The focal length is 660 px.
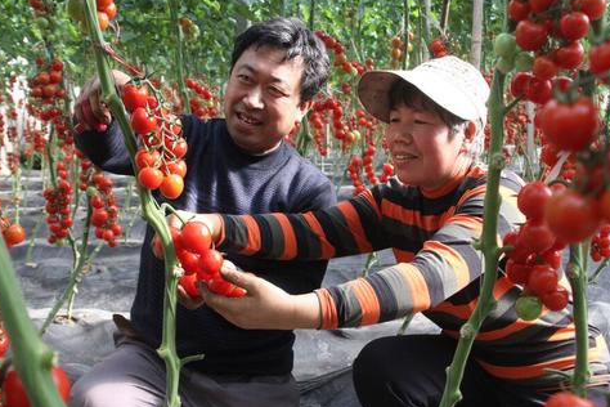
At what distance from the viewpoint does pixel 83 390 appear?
4.91 feet

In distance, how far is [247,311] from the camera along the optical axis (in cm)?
104

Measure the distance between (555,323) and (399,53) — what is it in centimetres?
214

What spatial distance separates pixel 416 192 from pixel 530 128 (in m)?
0.93

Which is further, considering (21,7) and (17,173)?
(17,173)

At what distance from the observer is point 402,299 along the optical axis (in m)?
1.15

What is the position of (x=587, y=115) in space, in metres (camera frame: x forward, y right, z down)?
(0.40, 0.17, -0.05)

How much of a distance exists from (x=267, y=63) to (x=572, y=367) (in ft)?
3.14

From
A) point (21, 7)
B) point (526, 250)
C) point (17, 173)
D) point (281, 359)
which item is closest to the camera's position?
point (526, 250)

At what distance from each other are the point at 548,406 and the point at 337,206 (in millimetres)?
1075

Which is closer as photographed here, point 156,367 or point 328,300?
point 328,300

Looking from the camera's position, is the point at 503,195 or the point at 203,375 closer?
the point at 503,195

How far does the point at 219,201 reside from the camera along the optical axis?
5.46 feet

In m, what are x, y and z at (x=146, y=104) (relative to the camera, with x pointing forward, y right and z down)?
(0.92, -0.22, -0.14)

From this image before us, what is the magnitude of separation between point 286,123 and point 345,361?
1.40m

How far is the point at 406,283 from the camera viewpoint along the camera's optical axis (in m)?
1.15

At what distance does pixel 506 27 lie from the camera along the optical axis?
2.62 ft

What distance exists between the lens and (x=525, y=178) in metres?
3.91

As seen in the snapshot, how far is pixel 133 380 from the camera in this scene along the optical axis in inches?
59.8

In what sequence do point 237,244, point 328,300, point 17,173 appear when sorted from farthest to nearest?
point 17,173
point 237,244
point 328,300

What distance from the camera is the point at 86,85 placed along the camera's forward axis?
53.4 inches

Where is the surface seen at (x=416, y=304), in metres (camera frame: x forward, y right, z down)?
(1.15, 0.19, 0.18)

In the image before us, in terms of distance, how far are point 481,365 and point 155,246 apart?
0.84 metres
